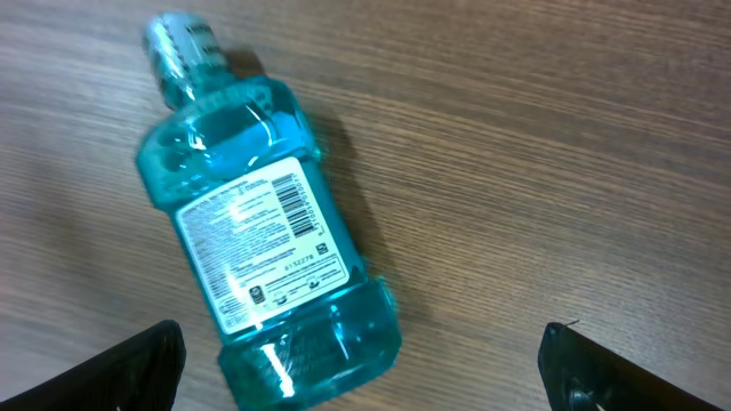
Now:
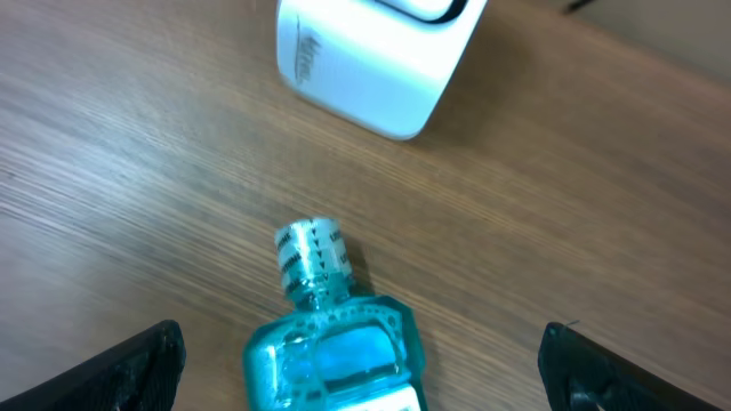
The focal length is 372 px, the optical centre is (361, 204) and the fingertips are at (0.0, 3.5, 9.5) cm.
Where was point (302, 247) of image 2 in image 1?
[160, 45]
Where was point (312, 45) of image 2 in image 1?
out of view
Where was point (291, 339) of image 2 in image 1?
[170, 138]
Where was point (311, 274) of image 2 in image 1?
[172, 69]
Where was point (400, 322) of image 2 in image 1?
[270, 95]
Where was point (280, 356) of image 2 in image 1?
[159, 151]
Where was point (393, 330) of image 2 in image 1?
[263, 104]
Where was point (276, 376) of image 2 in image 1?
[161, 170]
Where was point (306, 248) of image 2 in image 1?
[163, 45]
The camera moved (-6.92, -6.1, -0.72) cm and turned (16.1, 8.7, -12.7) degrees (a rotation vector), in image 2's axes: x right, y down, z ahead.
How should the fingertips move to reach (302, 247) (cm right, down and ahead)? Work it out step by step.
Match in image 1: (160, 45)
Lens distortion: small
Corrected for the turn = (160, 45) rotated by (-16.1, -8.7, 12.7) degrees = (134, 104)
Disparity in x = 134 - 302 = -168 px
Pixels from centre = 134 - 361 = -227 px
Depth = (focal length * move right - pixels from centre * move ahead) / disparity = (372 * (-6.92) - (-227) * (-0.72)) / (-168) = (-2574.24 - 163.44) / (-168) = -2737.68 / (-168) = 16.3 cm
Right of the camera = (x - centre x) * depth / focal length = (302 - 361) * 16.3 / 372 = -2.6 cm
Down from the camera = (y - centre y) * depth / focal length = (247 - 204) * 16.3 / 372 = 1.9 cm
Offset = (right, down, depth) - fingertips = (-2.6, 1.9, 16.3) - (0.0, 3.5, 9.5) = (-2.6, -1.6, 6.8) cm
Is that point where the fingertips would close? no
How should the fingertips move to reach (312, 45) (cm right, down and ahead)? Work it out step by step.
Match in image 1: out of view, so can't triangulate
Depth by eye ≈ 18.0 cm
Right of the camera = (x - centre x) * depth / focal length = (312 - 361) * 18.0 / 372 = -2.4 cm
Down from the camera = (y - centre y) * depth / focal length = (45 - 204) * 18.0 / 372 = -7.7 cm
Offset = (right, down, depth) - fingertips = (-2.4, -7.7, 18.0) - (0.0, 3.5, 9.5) = (-2.4, -11.2, 8.5) cm
Is that point where the fingertips would close? no
